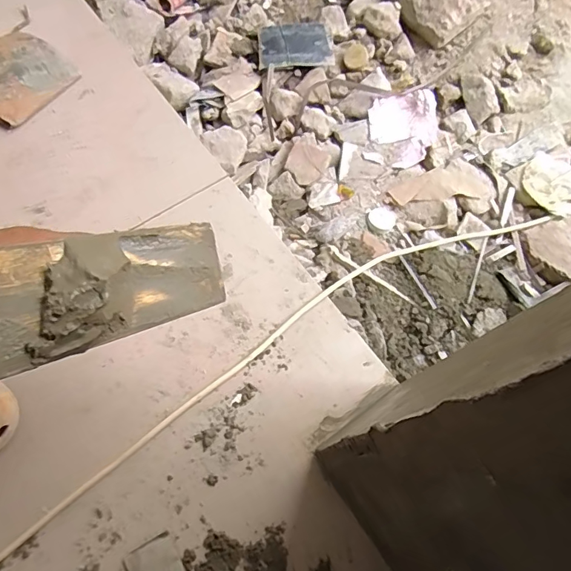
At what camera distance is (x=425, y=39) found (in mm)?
803

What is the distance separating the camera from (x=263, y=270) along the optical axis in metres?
0.585

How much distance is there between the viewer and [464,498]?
233 millimetres

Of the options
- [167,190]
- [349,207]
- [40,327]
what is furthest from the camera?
[349,207]

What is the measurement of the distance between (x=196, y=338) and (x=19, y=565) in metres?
0.285

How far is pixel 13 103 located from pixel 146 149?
19.9 centimetres

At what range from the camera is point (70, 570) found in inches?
16.92

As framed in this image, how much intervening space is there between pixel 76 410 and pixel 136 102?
1.500ft

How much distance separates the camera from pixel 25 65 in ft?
2.152

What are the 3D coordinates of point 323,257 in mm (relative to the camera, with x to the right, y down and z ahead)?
(53, -39, 656)

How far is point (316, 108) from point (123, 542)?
683 mm

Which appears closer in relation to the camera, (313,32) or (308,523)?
(308,523)

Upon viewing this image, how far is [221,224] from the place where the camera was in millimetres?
607

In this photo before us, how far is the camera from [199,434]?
493mm

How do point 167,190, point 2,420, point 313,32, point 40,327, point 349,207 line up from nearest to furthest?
point 40,327
point 2,420
point 167,190
point 349,207
point 313,32

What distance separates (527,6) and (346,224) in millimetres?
519

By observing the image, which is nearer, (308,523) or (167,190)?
(308,523)

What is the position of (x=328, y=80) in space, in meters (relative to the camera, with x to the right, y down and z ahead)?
(0.070, -0.339, 0.773)

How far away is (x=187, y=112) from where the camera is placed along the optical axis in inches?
29.87

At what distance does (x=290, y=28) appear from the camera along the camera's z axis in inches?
30.82

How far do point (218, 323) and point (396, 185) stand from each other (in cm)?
37.0

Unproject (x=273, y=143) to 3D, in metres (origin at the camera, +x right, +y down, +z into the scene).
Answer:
(-0.021, -0.233, 0.754)

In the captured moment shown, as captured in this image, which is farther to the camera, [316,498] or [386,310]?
[386,310]
